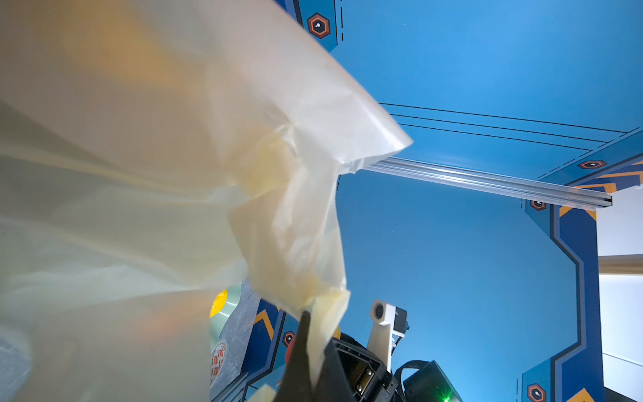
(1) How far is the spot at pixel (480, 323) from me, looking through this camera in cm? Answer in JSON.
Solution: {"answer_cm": 65}
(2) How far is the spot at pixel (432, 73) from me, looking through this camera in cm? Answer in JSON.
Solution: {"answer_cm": 45}
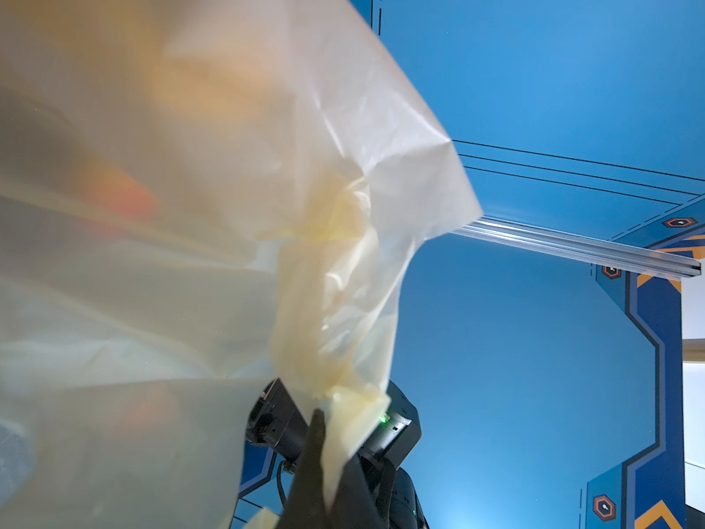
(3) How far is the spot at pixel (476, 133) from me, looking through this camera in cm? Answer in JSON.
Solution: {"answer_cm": 56}
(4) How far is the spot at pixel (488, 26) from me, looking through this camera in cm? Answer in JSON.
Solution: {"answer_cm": 38}
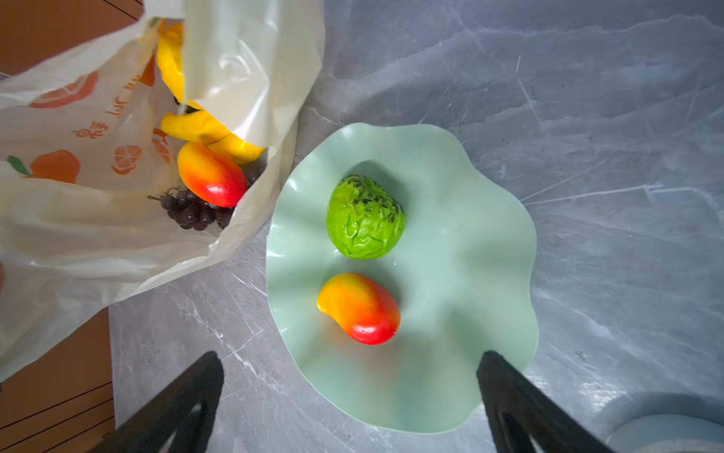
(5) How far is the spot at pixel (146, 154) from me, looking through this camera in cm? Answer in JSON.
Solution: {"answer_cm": 35}
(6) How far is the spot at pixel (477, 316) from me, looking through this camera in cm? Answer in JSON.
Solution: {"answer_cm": 20}
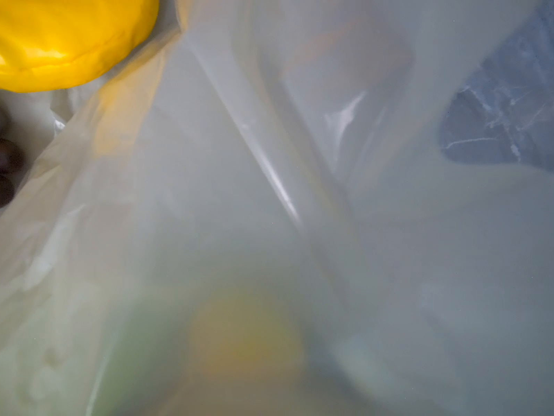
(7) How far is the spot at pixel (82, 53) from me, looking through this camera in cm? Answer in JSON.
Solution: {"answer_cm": 9}
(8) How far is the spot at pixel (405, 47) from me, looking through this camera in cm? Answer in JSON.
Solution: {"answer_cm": 17}
